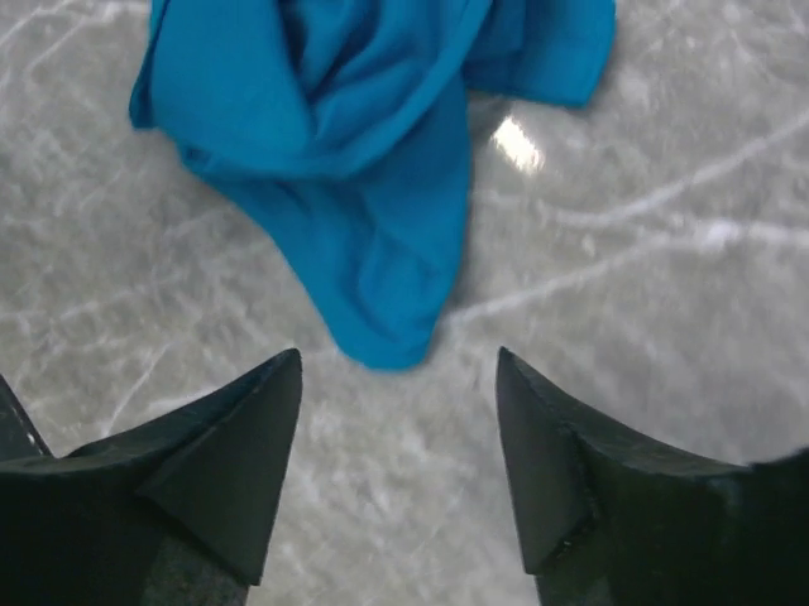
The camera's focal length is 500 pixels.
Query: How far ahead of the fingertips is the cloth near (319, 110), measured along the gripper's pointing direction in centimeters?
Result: 10 centimeters.
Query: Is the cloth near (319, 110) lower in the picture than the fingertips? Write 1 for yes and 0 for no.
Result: 0.
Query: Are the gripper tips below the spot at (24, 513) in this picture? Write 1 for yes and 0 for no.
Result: 0.
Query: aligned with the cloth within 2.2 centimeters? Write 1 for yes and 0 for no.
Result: 0
